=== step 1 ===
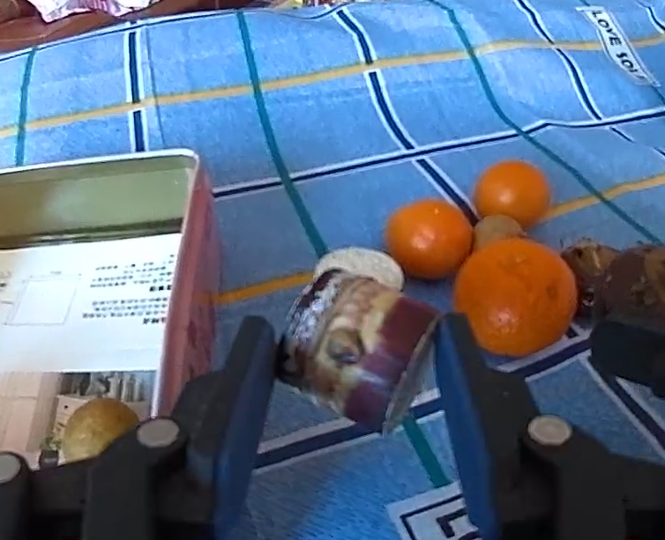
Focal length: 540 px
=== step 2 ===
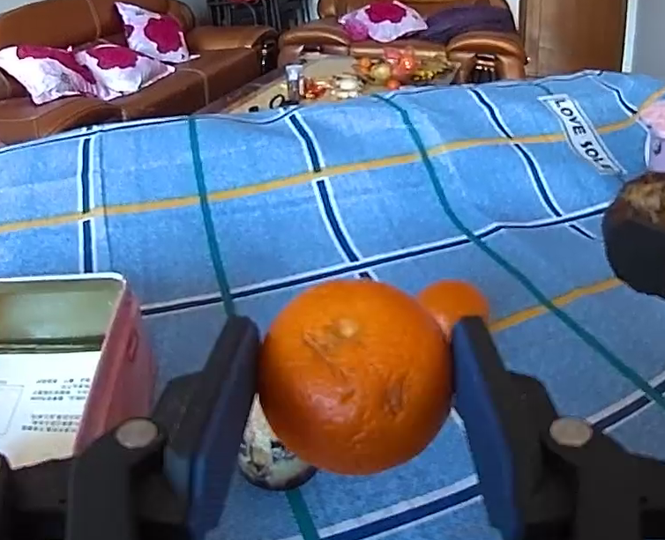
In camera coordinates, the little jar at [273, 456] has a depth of 18.1 cm.
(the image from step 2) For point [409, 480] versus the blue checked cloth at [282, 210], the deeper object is the blue checked cloth at [282, 210].
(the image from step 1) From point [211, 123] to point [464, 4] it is 22.2 cm.
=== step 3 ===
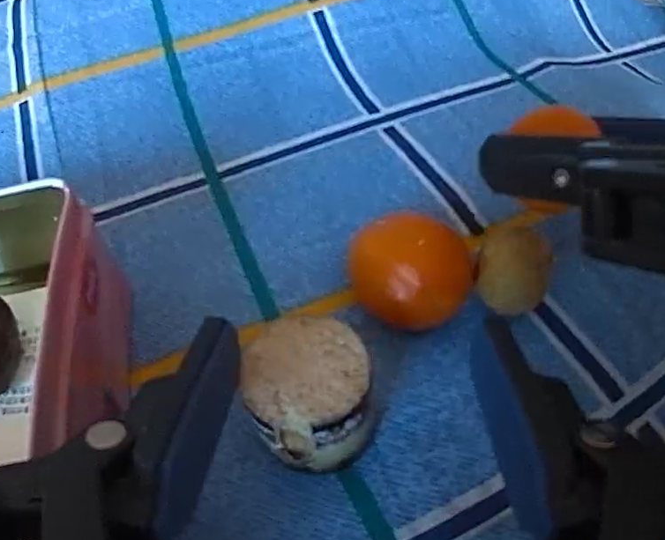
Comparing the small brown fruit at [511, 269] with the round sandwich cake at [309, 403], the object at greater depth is the small brown fruit.
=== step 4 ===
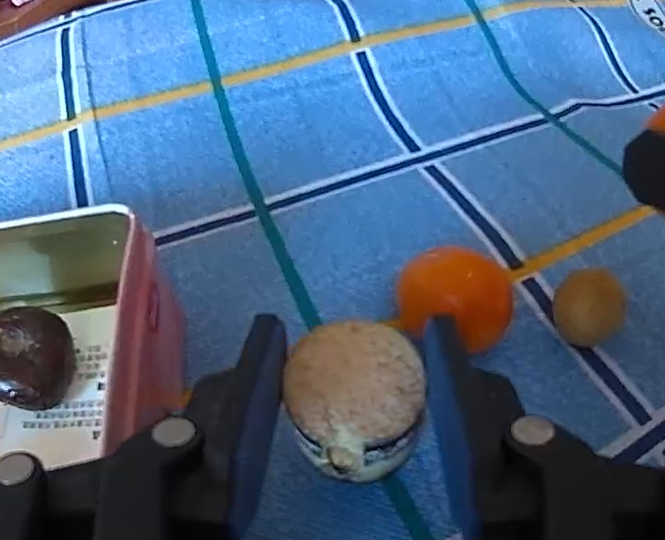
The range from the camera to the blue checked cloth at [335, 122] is 26.0 cm.
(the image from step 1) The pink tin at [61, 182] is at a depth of 23.1 cm.
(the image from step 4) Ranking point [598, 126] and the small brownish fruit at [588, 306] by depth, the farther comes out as point [598, 126].
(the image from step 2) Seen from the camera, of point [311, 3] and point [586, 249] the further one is point [311, 3].
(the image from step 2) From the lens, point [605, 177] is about 38.4 cm away.
